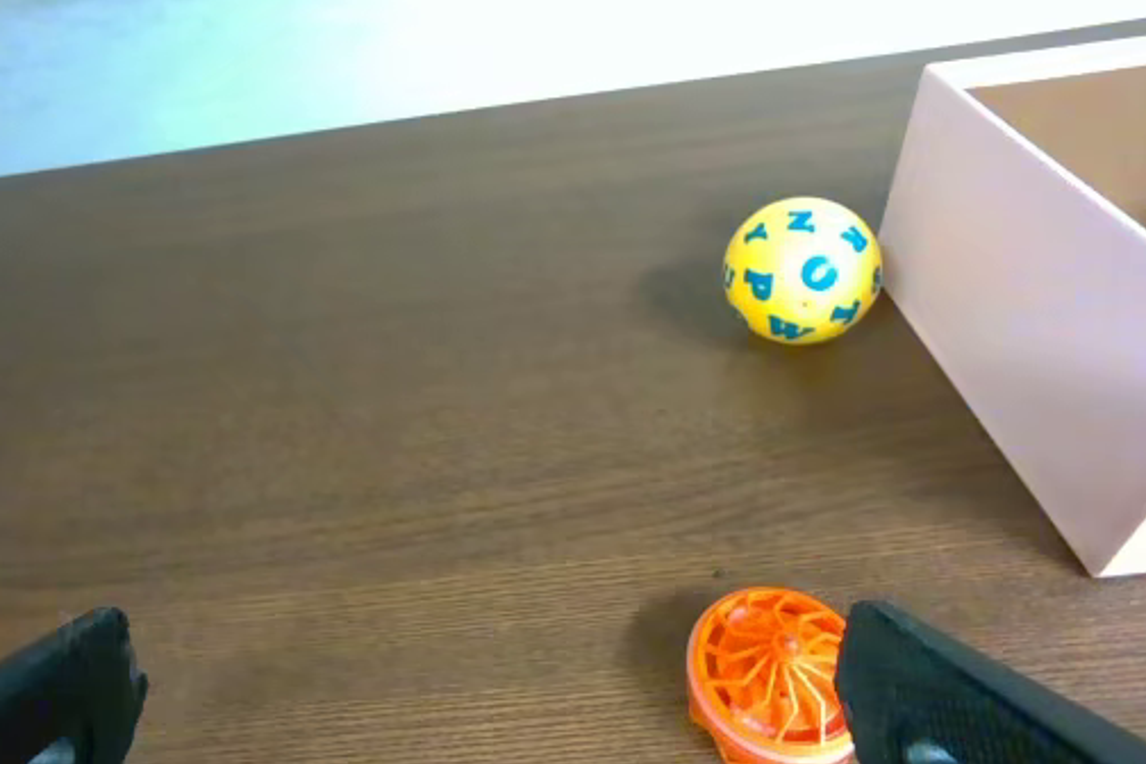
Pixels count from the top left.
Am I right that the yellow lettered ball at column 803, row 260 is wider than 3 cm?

yes

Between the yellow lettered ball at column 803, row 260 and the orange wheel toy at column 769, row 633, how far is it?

15.6 cm

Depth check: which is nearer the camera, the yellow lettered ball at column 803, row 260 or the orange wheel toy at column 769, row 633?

the orange wheel toy

